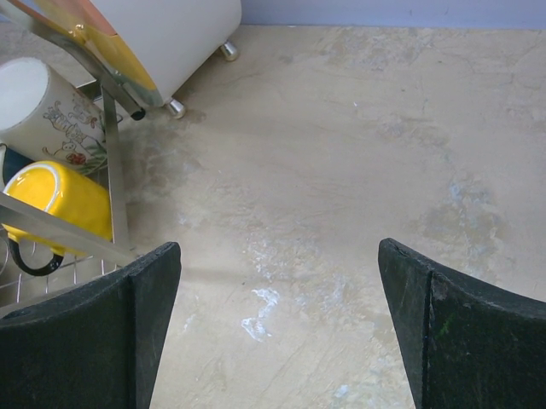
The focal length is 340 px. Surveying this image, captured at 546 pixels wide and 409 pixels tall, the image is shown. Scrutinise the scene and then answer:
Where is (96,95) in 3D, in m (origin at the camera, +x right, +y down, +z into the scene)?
(-0.257, -0.161, 0.468)

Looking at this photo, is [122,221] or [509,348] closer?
[509,348]

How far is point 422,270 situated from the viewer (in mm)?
103

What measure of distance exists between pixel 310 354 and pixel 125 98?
432 millimetres

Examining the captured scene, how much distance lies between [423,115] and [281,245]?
0.252m

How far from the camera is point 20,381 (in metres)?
0.062

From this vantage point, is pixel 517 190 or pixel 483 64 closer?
pixel 517 190

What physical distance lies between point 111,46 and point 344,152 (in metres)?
0.298

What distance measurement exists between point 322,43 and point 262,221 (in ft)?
0.975

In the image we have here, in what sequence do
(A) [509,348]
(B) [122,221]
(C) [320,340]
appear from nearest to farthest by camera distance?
(A) [509,348], (C) [320,340], (B) [122,221]

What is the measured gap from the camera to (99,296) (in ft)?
0.287

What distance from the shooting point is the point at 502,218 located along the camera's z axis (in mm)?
372

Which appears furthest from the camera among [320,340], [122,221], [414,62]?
[414,62]

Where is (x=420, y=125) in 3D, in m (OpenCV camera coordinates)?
(0.183, -0.108, 0.431)

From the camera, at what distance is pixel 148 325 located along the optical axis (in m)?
0.114

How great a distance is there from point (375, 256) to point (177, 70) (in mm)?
335

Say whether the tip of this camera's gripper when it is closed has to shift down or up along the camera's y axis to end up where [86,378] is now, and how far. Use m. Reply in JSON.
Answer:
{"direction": "down", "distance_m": 0.025}

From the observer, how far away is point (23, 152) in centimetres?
36.7

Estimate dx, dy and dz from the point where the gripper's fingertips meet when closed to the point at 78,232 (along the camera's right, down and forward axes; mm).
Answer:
(-167, 4, 128)

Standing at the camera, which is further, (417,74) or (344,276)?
(417,74)

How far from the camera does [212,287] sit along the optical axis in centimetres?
40.6

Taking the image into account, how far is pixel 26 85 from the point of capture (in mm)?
354

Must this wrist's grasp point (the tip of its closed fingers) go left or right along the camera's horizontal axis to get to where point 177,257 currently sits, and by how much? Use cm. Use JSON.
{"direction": "left", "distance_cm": 4.3}

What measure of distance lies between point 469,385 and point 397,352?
0.298 metres

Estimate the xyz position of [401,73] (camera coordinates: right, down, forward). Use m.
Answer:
(0.171, -0.189, 0.464)

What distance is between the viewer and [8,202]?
22.3cm

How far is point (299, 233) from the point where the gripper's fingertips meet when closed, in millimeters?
262
